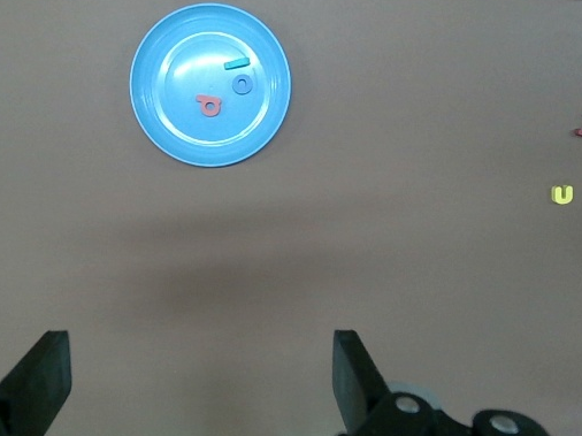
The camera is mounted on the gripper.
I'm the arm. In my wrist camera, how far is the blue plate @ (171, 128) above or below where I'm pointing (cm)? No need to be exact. Up: 8 centimeters.
